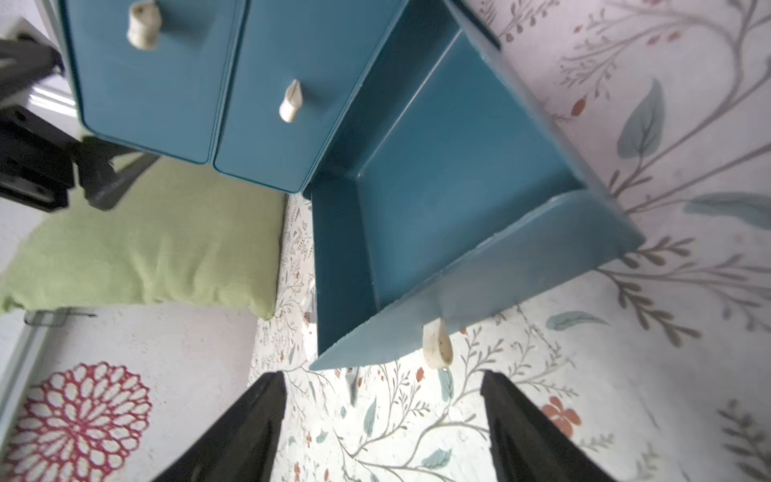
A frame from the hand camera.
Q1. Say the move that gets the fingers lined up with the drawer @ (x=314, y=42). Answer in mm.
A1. left: 42 millimeters / up: 112 millimeters

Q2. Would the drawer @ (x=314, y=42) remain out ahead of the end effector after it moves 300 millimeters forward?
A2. no

